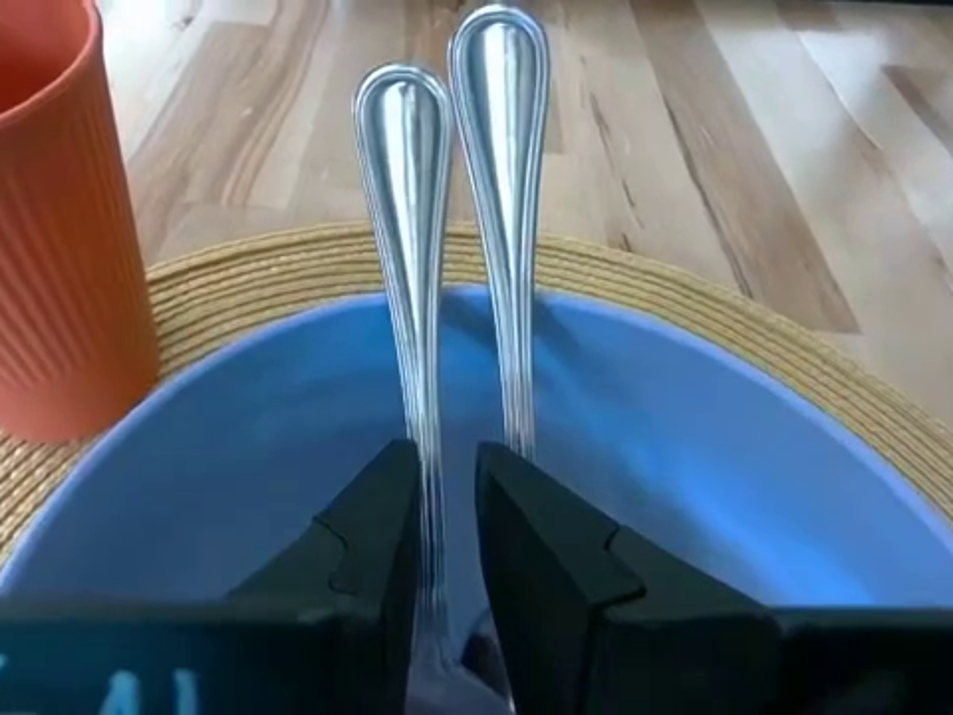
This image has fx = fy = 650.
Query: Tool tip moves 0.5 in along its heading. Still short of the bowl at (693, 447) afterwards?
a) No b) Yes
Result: b
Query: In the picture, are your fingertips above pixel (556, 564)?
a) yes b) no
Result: a
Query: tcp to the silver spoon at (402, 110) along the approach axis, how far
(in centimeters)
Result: 0.9 cm
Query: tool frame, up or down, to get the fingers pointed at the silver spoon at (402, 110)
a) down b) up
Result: b
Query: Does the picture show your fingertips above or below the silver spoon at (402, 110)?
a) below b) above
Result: a
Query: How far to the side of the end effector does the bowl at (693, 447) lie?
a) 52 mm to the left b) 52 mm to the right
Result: b
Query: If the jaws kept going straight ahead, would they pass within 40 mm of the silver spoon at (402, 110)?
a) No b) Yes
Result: a
